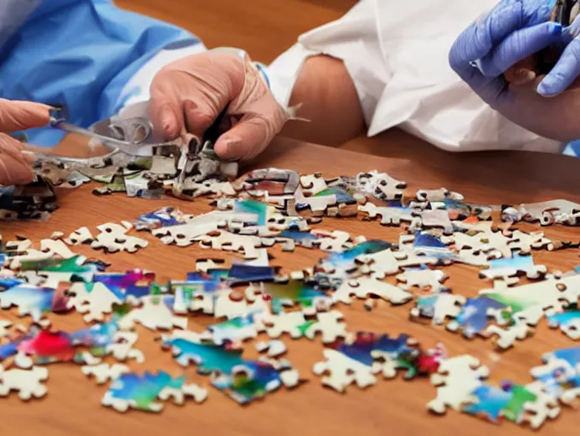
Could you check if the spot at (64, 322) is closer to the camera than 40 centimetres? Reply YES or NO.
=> NO
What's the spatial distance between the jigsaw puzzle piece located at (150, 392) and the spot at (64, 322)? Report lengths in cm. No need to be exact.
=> Somewhere around 9 centimetres.
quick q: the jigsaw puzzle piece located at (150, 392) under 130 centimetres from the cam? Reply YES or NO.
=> YES
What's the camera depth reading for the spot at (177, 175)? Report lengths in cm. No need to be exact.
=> Close to 106 centimetres.
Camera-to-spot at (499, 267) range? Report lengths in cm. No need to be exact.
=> I'd estimate 92 centimetres.
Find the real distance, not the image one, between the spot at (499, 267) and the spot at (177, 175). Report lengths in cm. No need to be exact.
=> roughly 27 centimetres
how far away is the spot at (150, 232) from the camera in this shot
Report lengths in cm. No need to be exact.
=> 98 centimetres or so.
